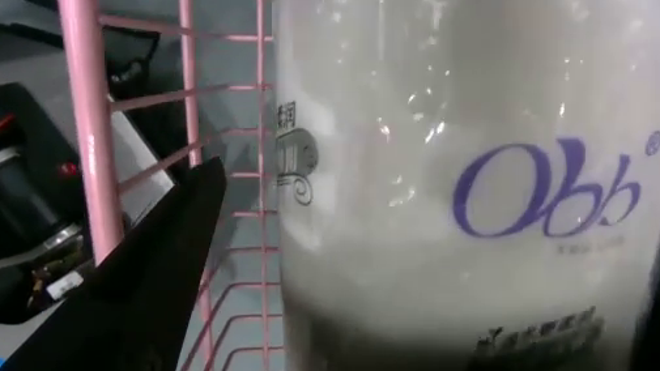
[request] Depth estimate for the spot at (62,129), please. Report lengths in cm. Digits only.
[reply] 63.0
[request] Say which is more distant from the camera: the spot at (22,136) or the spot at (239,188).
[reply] spot at (239,188)
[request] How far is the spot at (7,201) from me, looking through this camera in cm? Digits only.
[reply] 69.2
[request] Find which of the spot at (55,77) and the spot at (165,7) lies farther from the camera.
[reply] spot at (165,7)
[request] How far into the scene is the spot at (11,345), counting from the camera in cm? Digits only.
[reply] 72.9
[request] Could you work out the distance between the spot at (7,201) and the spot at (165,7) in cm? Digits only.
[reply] 39.9
